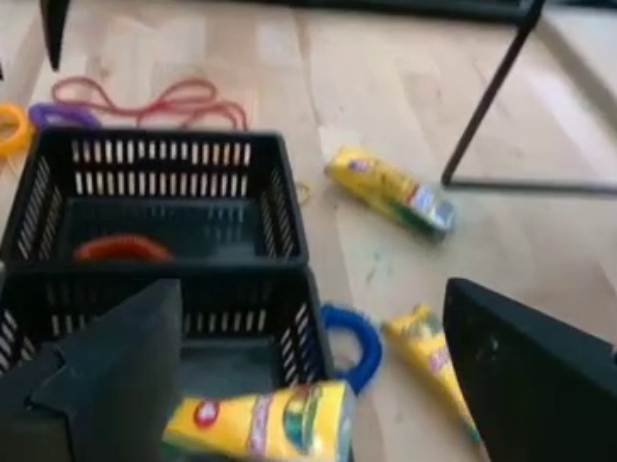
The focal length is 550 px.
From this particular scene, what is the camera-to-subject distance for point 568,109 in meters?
0.553

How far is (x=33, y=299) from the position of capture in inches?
10.45

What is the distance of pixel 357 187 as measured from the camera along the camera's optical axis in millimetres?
397

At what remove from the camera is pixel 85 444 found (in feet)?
0.205

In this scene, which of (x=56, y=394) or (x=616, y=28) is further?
(x=616, y=28)

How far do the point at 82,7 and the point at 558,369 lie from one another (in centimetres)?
57.2

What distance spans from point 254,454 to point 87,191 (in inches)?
8.49

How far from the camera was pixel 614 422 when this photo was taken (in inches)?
2.61

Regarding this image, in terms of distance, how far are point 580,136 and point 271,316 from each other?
371mm

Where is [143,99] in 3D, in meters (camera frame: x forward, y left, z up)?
(0.445, 0.139, 0.110)

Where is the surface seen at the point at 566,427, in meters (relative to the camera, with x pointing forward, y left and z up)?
(0.075, -0.033, -0.025)

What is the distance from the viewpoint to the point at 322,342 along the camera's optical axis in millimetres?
259

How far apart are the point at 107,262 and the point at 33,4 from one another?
38.5 centimetres

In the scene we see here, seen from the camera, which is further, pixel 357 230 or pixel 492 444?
pixel 357 230

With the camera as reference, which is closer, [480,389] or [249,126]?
[480,389]

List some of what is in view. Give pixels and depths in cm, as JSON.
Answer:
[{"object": "yellow packet", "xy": [264, 427], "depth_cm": 22.4}]

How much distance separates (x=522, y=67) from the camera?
59.6 cm

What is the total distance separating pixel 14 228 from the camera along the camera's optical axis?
0.268 metres
